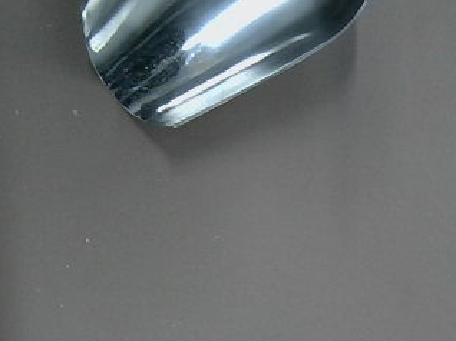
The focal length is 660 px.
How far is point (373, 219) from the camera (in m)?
0.357
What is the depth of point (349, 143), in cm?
35.1
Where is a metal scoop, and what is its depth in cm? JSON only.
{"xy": [227, 13], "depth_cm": 31.3}
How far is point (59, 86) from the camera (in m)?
0.326
